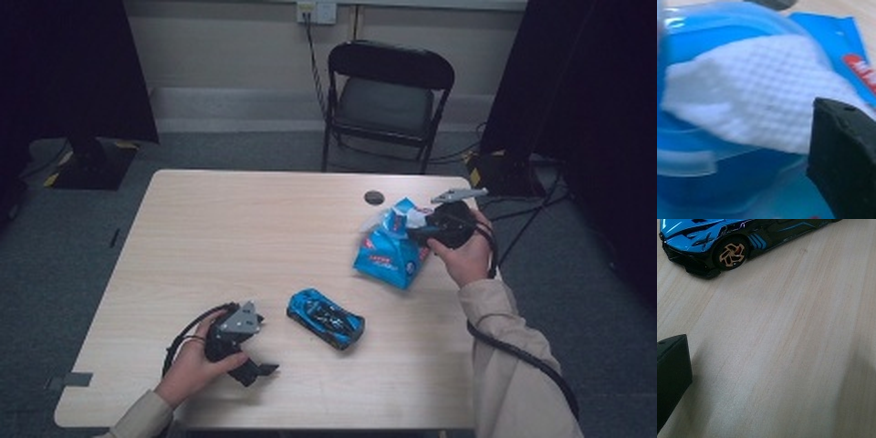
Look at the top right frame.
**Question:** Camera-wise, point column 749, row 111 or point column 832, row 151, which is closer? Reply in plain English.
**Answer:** It's point column 832, row 151.

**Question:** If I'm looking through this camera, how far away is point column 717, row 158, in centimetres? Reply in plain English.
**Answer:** Roughly 13 centimeters from the viewpoint.

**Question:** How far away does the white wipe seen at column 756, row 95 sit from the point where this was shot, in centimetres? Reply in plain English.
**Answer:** Somewhere near 13 centimeters.

